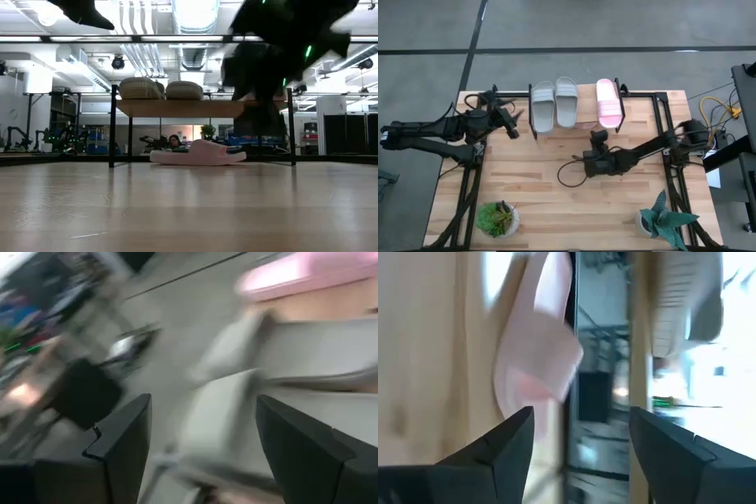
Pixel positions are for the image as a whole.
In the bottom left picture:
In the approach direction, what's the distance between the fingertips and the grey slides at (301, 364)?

16.4 cm.

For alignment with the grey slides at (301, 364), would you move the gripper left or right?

Right.

